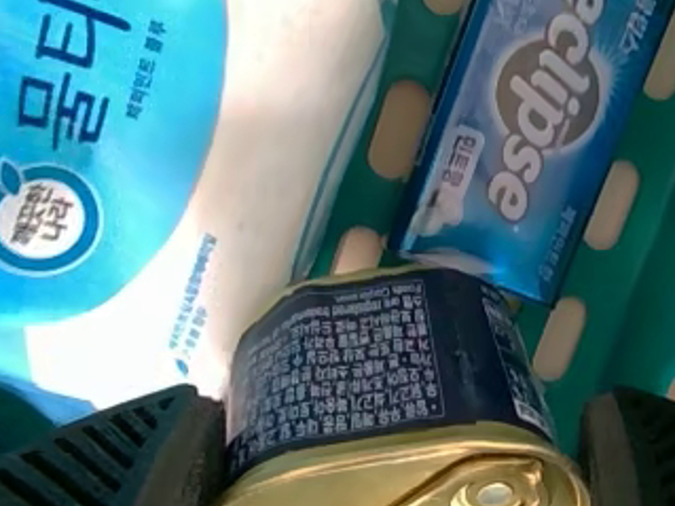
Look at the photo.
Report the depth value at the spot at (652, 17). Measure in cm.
16.9 cm

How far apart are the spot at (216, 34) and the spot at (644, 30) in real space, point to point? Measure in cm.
8.7 cm

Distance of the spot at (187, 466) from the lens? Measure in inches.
4.3 in

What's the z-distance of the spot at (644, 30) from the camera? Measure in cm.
16.8 cm

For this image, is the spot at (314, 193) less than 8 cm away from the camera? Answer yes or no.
no

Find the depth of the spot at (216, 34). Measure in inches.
5.6 in

